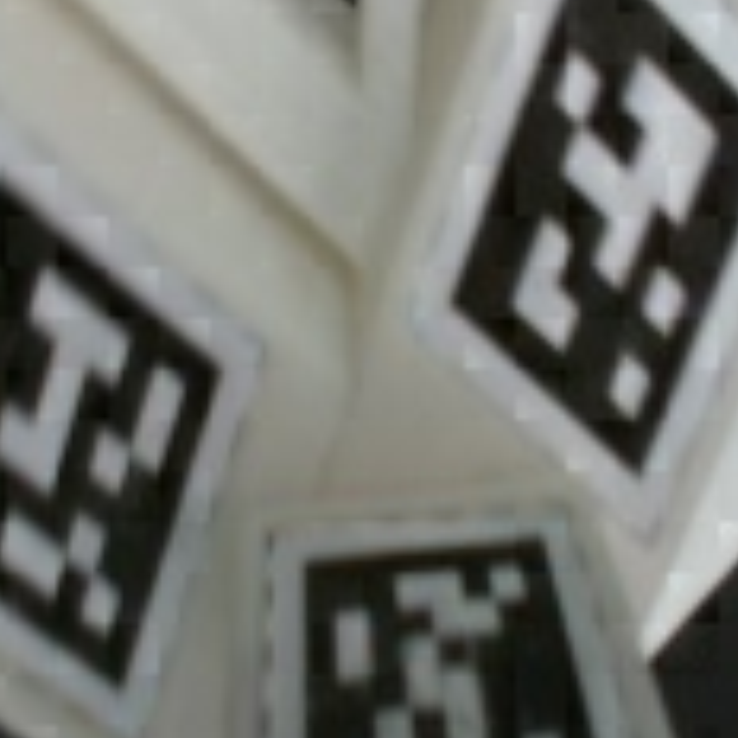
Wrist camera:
The surface at (403, 512) has a depth from the camera of 3.6 in.
Given the surface at (9, 79) and the surface at (734, 512), the farther one from the lens is the surface at (734, 512).
From the lens, the surface at (136, 124) is about 3.4 in away.
The range from the camera to the surface at (435, 117) is 3.5 in.
Seen from the camera, the surface at (454, 410) lies at a depth of 3.6 in.
